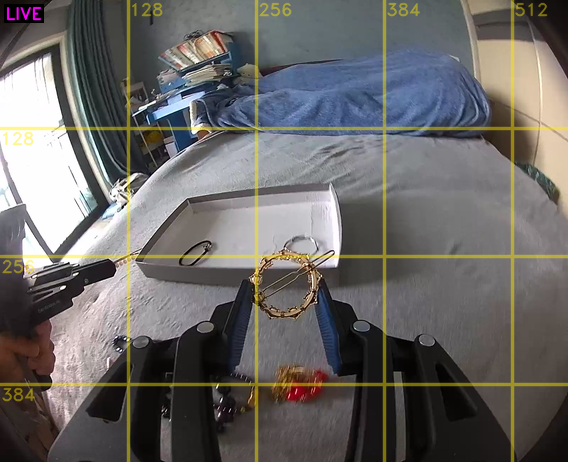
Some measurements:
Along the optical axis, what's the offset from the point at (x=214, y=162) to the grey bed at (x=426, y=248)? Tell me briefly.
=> Something like -45.2 centimetres.
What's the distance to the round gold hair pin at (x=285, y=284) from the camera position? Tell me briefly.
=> Estimated at 24.7 centimetres.
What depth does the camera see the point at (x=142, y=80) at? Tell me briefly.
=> Maybe 151.8 centimetres.
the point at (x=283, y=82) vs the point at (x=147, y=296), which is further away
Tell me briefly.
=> Farther: the point at (x=283, y=82)
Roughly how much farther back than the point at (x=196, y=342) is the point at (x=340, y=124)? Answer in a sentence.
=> It's 70.7 centimetres farther away.
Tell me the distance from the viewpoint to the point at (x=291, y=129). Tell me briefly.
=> 85.9 centimetres from the camera.
